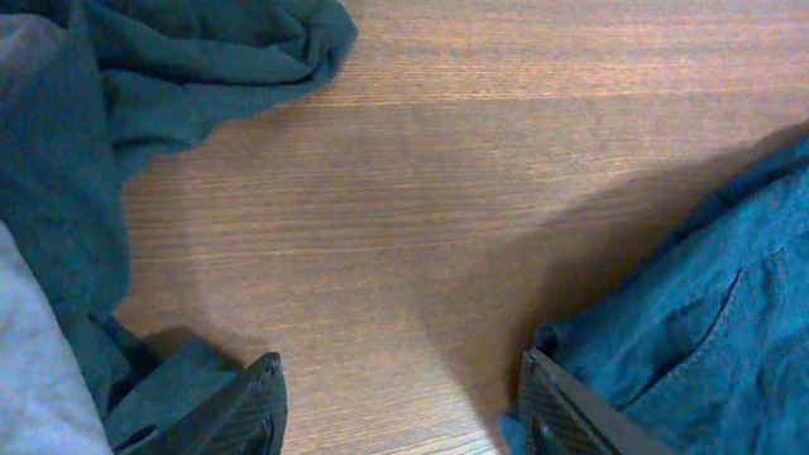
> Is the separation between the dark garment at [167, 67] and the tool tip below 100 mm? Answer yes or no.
no
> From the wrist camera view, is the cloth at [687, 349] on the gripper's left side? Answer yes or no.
no
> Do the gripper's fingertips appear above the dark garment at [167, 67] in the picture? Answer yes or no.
no
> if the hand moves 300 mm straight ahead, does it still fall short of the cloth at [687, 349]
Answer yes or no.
no
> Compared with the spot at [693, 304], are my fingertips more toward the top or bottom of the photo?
bottom
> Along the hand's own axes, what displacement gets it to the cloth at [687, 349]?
right by 188 mm / down by 120 mm / forward by 138 mm
